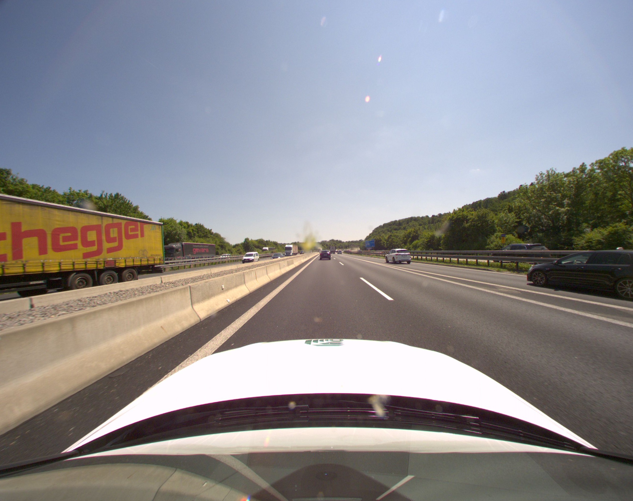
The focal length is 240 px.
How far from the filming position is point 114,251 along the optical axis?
42.0 ft

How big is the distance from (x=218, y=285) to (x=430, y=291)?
7.17 meters

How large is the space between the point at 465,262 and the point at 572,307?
17.8 meters

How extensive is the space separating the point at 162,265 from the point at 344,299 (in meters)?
15.1

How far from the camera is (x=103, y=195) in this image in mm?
48162

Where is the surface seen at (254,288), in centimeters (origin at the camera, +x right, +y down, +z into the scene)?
(-264, 152, 934)

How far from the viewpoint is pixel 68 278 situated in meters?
11.0

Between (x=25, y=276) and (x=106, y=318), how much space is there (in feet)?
33.7

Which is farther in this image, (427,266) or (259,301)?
(427,266)

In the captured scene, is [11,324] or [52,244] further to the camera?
[52,244]

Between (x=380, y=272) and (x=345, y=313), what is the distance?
11.3 metres

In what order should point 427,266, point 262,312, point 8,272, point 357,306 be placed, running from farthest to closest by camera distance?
1. point 427,266
2. point 8,272
3. point 357,306
4. point 262,312

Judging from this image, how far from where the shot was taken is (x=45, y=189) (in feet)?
125

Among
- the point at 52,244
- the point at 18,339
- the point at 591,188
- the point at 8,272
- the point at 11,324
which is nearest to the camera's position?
the point at 18,339

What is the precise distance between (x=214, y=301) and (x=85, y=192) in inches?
2273

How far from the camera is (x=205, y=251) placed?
53.6 metres

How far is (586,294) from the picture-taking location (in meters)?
7.59

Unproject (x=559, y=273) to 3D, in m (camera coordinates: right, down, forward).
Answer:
(8.77, 0.89, 8.69)

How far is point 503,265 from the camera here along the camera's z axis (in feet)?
57.4

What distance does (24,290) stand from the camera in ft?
29.5

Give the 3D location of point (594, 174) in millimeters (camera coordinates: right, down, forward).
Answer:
(49462, -13311, 42866)

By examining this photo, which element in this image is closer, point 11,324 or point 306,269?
point 11,324

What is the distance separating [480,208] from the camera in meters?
44.1
